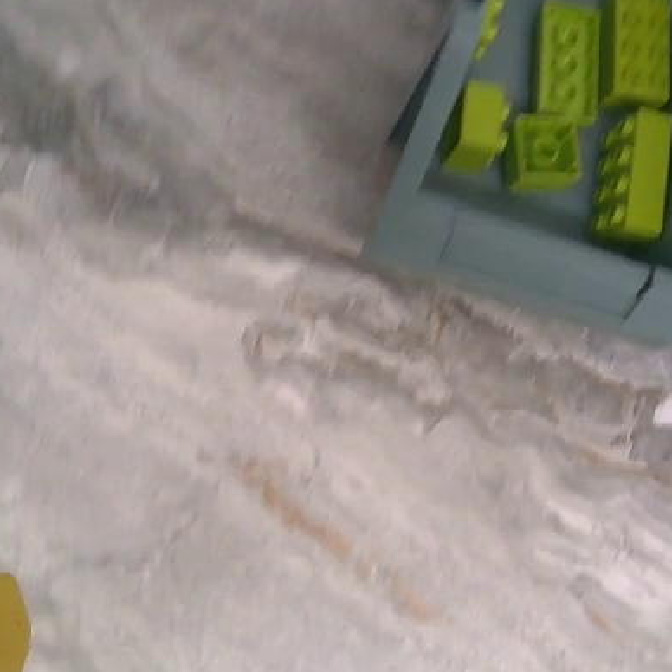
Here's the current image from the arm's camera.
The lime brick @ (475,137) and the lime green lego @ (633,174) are 8cm apart.
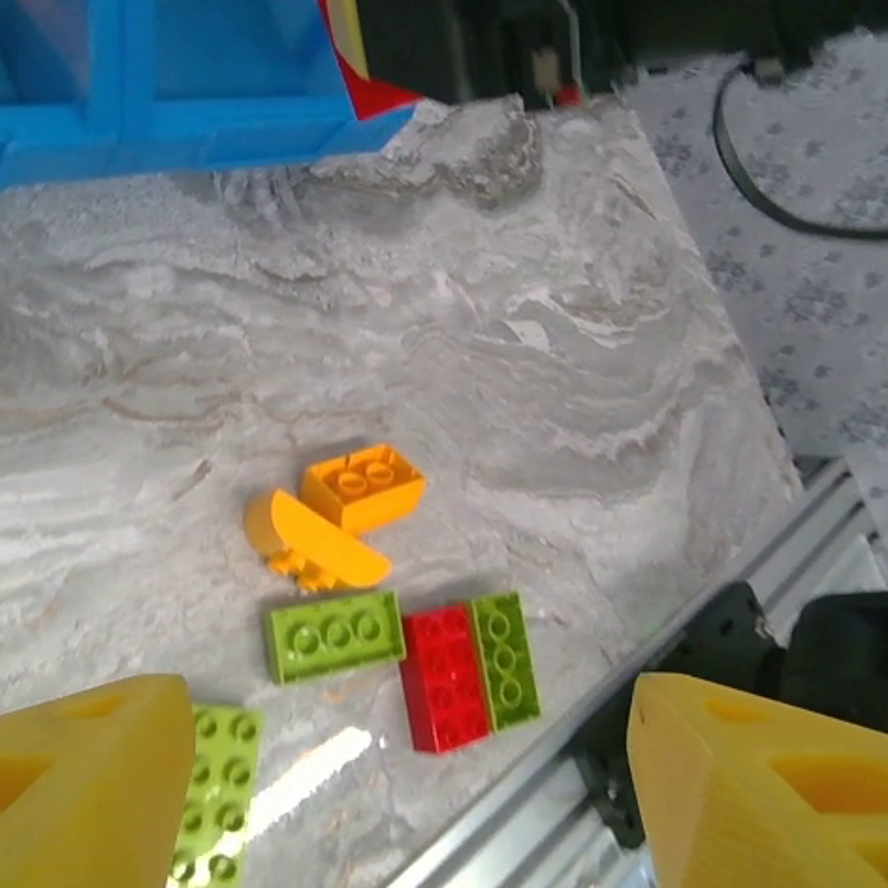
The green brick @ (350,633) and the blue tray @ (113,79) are 24cm apart.
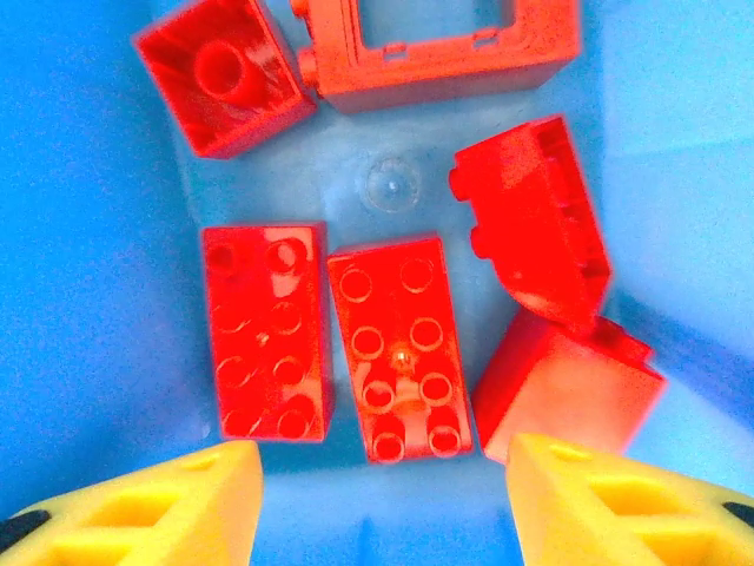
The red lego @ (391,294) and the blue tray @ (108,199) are 8cm apart.
